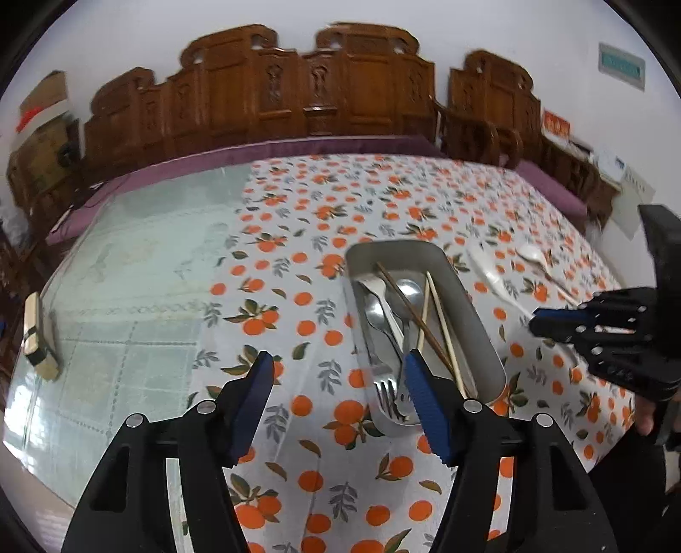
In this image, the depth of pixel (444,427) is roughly 72mm.
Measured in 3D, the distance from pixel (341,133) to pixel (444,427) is 1335mm.
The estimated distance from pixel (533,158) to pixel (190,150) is 2055mm.
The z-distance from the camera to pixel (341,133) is 1129mm.
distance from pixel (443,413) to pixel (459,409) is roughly 6mm
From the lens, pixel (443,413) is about 76mm away.
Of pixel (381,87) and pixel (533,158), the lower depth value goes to pixel (381,87).
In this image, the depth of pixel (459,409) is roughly 76mm.
